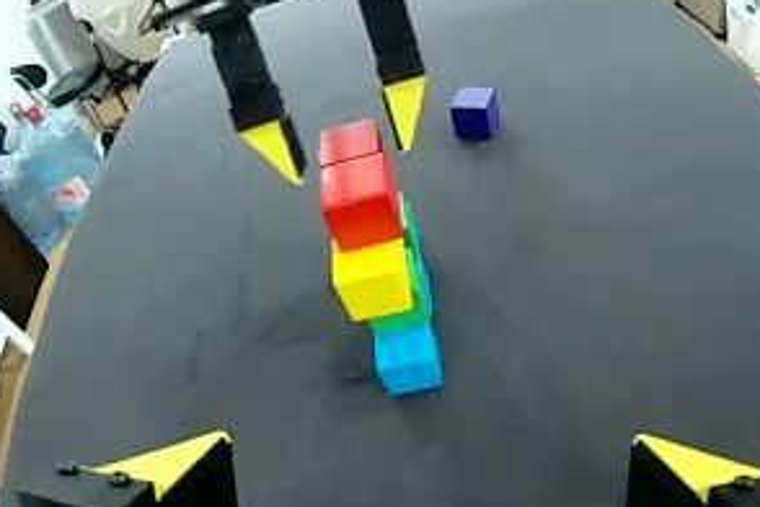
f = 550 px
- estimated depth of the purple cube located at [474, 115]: 419 mm
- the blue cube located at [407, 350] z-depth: 280 mm
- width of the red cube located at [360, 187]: 34 mm
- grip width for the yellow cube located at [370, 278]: 34 mm
